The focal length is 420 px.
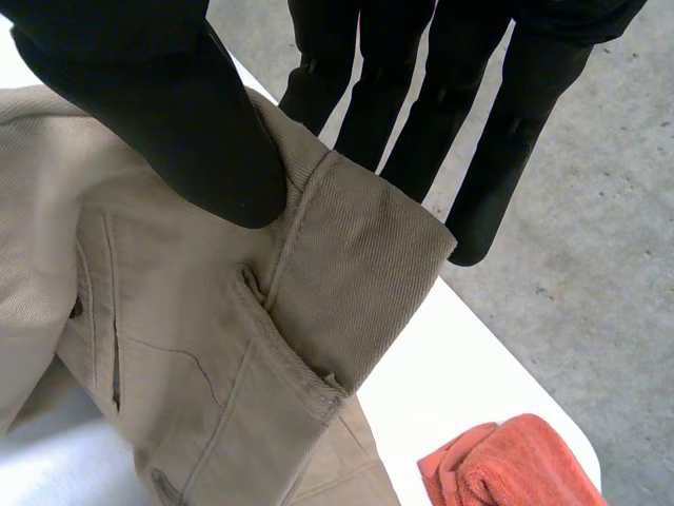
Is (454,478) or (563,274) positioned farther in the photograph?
(563,274)

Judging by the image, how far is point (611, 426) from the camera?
0.63 metres

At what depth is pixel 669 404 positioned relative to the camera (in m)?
0.58

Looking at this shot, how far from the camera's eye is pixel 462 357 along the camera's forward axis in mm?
569

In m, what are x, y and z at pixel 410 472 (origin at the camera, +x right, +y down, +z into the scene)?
(0.069, 0.201, 0.371)

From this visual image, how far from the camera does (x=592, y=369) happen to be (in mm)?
624

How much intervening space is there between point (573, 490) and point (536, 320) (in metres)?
0.29

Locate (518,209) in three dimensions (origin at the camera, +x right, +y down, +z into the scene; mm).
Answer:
(285, -62, 637)

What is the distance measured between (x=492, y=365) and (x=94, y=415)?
52.8 centimetres

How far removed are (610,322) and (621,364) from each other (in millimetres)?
65

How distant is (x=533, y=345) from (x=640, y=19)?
1.546ft

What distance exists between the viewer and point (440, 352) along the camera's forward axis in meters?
0.54

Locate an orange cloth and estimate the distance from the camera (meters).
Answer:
[506,464], 0.344 meters

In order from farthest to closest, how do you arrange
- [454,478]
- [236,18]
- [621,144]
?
[236,18] → [621,144] → [454,478]

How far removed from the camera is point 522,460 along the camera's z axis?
362 mm

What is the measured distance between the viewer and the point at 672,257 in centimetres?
54.9

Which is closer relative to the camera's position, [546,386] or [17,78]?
[17,78]

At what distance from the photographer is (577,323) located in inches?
24.56

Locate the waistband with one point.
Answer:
[358, 265]
